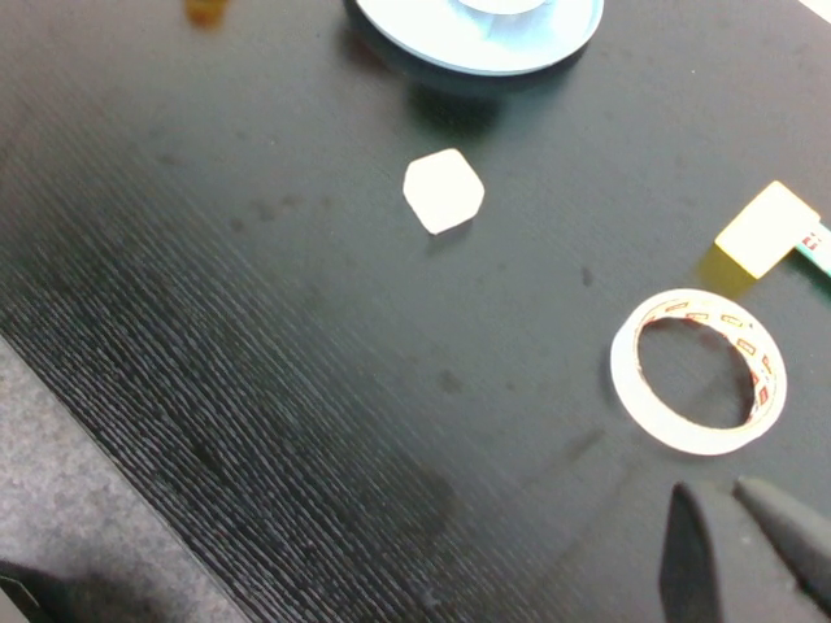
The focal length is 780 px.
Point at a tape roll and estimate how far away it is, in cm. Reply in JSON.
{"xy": [700, 371], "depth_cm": 45.0}
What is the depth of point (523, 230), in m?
0.473
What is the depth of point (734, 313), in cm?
45.2
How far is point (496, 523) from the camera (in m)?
0.388
